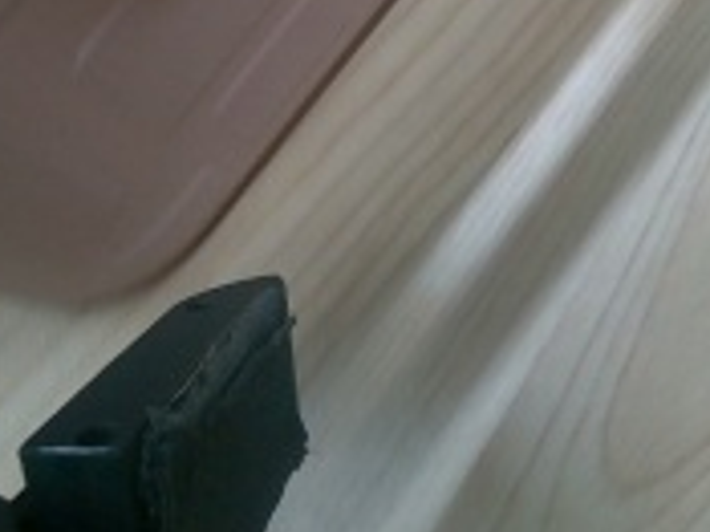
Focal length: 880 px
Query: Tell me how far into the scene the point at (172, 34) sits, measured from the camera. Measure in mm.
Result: About 121 millimetres
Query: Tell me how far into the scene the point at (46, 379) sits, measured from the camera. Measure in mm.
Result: About 155 millimetres
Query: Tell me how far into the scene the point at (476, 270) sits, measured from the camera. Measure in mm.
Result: About 132 millimetres
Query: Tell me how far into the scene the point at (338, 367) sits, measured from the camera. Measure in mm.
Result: About 135 millimetres
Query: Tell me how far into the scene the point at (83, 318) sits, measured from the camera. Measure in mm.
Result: About 156 millimetres
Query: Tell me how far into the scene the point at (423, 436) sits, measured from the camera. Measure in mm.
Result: About 126 millimetres
